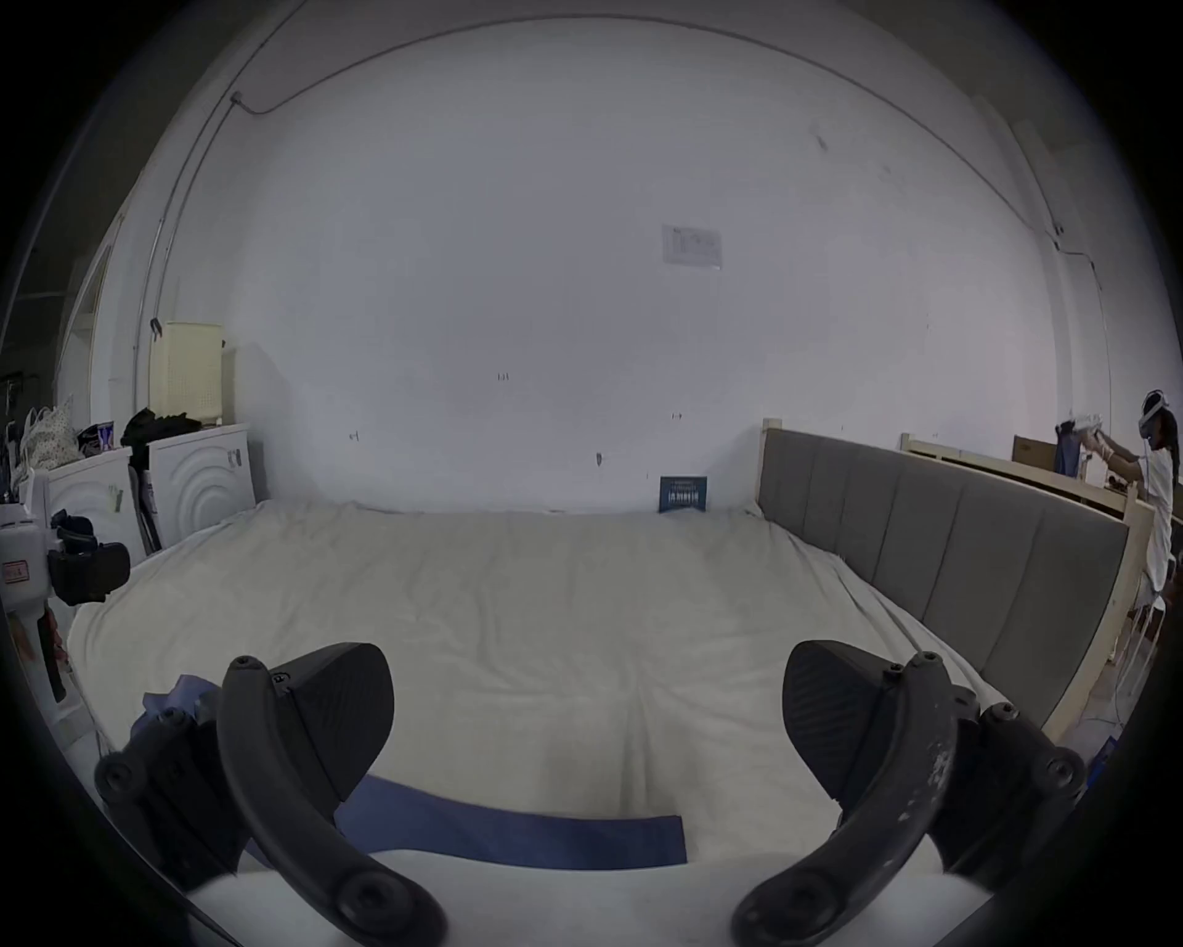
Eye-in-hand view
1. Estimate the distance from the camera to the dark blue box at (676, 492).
124.8 cm
